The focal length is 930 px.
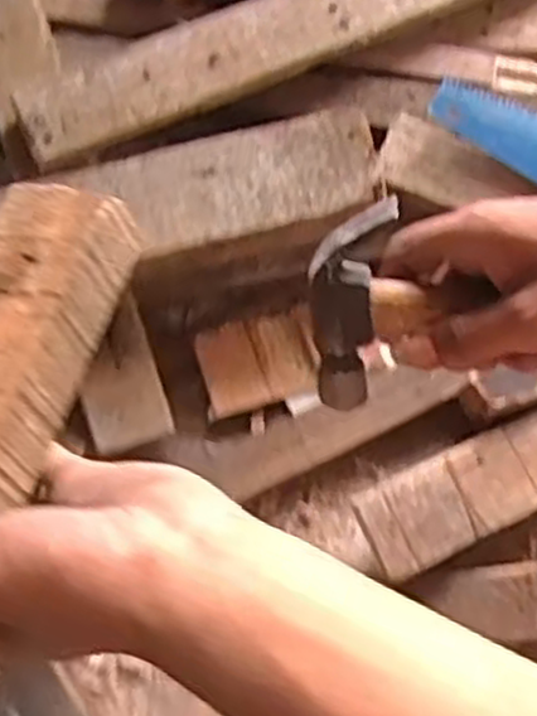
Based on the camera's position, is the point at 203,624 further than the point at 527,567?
No

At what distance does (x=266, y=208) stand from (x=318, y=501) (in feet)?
0.54

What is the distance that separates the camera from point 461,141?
1.742ft

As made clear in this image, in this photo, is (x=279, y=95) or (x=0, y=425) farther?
(x=279, y=95)

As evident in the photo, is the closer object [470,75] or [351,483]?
[351,483]

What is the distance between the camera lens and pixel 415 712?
0.849ft

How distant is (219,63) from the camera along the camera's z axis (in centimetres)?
56.0

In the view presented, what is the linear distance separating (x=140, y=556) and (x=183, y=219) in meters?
0.24

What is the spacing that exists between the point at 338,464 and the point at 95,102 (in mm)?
255

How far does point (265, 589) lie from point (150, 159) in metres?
0.29

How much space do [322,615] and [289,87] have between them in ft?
1.25

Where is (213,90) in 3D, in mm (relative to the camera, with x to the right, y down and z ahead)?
(-33, -162, 550)

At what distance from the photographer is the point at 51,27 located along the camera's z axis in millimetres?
591

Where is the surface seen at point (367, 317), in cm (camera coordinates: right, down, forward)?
(4.4, -1.9, 40.8)

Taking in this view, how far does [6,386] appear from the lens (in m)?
0.36

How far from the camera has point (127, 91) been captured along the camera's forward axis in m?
0.55

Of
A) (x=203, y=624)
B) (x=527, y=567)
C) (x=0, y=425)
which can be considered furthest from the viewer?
(x=527, y=567)

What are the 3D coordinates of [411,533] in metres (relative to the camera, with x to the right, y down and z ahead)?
(0.073, 0.089, 0.479)

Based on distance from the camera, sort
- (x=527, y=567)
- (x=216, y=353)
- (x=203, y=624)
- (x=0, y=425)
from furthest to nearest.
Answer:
(x=216, y=353)
(x=527, y=567)
(x=0, y=425)
(x=203, y=624)

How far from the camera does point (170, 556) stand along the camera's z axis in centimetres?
29.6

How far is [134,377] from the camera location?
51.7 centimetres

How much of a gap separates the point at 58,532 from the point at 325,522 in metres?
0.24

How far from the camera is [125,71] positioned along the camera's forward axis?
0.55 meters
